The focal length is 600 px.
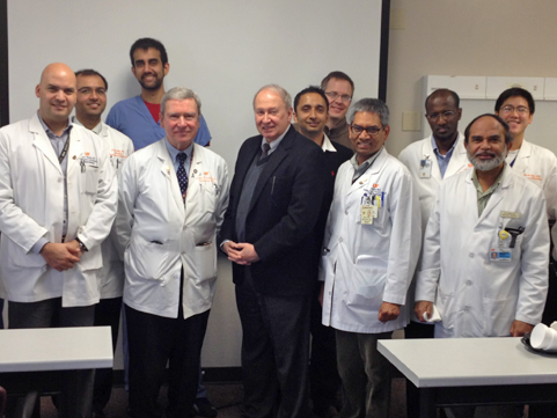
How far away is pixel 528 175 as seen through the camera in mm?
3213

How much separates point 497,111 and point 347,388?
5.60ft

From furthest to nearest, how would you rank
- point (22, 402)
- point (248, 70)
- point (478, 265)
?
point (248, 70) > point (478, 265) > point (22, 402)

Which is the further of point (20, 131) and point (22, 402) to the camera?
point (20, 131)

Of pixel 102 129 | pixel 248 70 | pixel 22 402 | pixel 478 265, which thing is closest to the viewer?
pixel 22 402

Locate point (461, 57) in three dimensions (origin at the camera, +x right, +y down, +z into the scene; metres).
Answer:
(1.24, -1.03, 4.11)

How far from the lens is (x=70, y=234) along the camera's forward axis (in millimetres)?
2705

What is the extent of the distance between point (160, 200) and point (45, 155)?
546mm

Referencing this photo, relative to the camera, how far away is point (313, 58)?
12.7 feet

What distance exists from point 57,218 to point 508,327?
80.1 inches

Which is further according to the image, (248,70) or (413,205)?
(248,70)

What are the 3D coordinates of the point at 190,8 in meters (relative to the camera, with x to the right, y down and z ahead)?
(-0.55, -1.25, 3.74)

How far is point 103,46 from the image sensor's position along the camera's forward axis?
3.65 meters

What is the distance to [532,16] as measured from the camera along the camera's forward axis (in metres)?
4.18

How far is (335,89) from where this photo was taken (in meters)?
3.49

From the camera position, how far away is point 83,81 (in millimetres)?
3197

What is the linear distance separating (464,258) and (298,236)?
0.73 m

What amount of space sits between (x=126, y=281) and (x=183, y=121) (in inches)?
31.7

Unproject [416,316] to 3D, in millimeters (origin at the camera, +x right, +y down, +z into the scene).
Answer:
(655, 512, 2883)

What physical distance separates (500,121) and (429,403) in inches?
52.6

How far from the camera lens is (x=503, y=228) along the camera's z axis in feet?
8.42

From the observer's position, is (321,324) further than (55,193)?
Yes

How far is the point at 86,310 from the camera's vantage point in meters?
2.81
